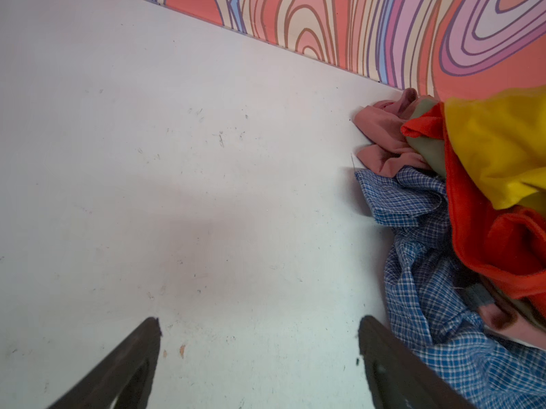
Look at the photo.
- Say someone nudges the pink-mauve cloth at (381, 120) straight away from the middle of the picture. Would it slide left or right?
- Right
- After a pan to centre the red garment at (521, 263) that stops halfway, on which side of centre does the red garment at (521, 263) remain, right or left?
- Right
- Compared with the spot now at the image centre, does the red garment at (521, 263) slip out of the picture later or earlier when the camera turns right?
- Later
